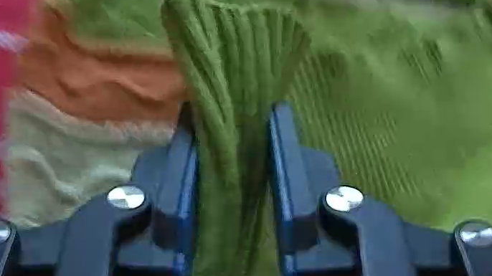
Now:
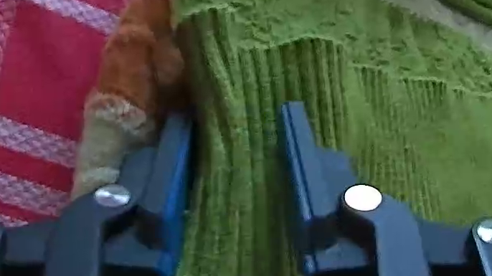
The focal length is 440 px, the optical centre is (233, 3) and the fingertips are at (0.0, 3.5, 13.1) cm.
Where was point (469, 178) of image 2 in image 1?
[409, 135]
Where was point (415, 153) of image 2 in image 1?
[343, 121]
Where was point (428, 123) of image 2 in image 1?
[345, 91]
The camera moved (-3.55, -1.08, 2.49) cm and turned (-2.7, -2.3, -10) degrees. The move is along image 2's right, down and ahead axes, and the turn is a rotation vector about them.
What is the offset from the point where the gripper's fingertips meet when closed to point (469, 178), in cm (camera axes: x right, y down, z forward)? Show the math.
Match in image 1: (409, 135)
Lens distortion: too large to triangulate
Estimated depth ≈ 17.3 cm
Right of the camera ≈ 11.1 cm
Down from the camera ≈ 8.2 cm
Offset = (right, down, depth) - fingertips = (11.1, 8.2, 17.3) - (0.0, 3.5, 13.1) = (11.1, 4.7, 4.2) cm
If I closed now, would that point be between the fingertips? no
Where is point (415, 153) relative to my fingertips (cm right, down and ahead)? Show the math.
Match in image 1: (343, 121)
Lens distortion: too large to triangulate
Estimated depth ≈ 16.3 cm
Right of the camera ≈ 7.5 cm
Down from the camera ≈ 6.2 cm
Offset = (right, down, depth) - fingertips = (7.5, 6.2, 16.3) - (0.0, 3.5, 13.1) = (7.5, 2.7, 3.2) cm
If I closed now, would that point be between the fingertips? no
